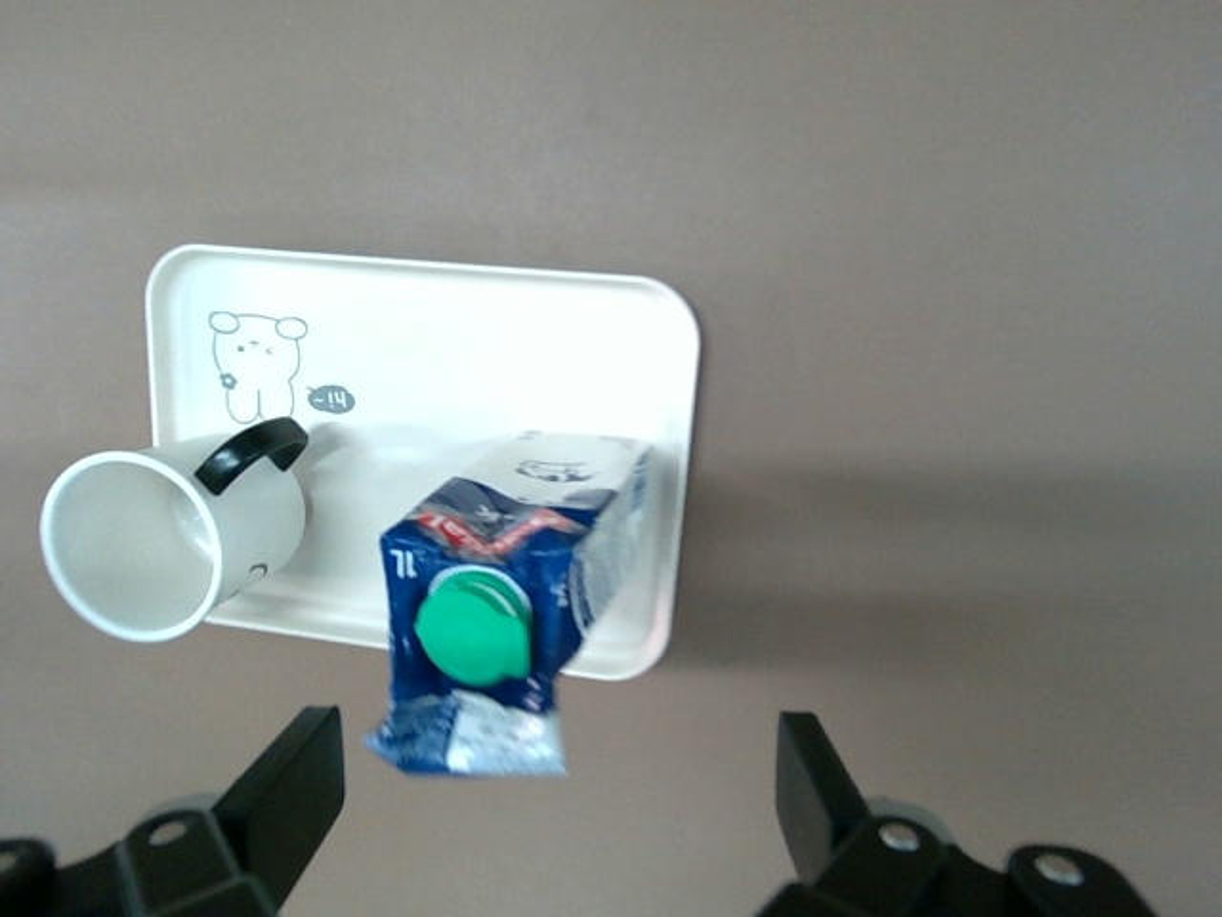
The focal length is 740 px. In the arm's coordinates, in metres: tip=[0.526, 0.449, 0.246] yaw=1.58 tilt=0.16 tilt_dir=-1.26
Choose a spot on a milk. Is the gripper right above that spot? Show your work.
Milk: at (501, 593)
Where the gripper would land: (660, 501)
Error right in the picture ≈ -0.031 m
Error up in the picture ≈ 0.012 m (measured parallel to the ground, though from here the point appears below the landing spot)
Picture right, in the arm's axes = (cos(yaw), sin(yaw)) = (cos(1.58), sin(1.58)) = (-0.009, 1.000)
Picture up, in the arm's axes = (-sin(yaw), cos(yaw)) = (-1.000, -0.009)
Move = error right × picture right + error up × picture up = -0.031 × (-0.009, 1.000) + 0.012 × (-1.000, -0.009) = (-0.012, -0.031) m
New position = tip + move = (0.526, 0.449) + (-0.012, -0.031) = (0.514, 0.418) m
Length of the move = √((-0.012)² + (-0.031)²) = 0.033 m
Lined up (within 0.02 m)? 0.033 ≥ 0.02, so no
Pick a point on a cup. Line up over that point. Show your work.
Cup: at (163, 535)
Where the gripper would land: (660, 501)
Error right in the picture ≈ -0.277 m
Error up in the picture ≈ -0.019 m
Picture right, in the arm's axes = (cos(yaw), sin(yaw)) = (cos(1.58), sin(1.58)) = (-0.009, 1.000)
Picture up, in the arm's axes = (-sin(yaw), cos(yaw)) = (-1.000, -0.009)
Move = error right × picture right + error up × picture up = -0.277 × (-0.009, 1.000) + (-0.019) × (-1.000, -0.009) = (0.021, -0.277) m
New position = tip + move = (0.526, 0.449) + (0.021, -0.277) = (0.547, 0.172) m
Length of the move = √(0.021² + (-0.277)²) = 0.278 m
Lined up before moving (within 0.02 m)? 0.278 ≥ 0.02, so no
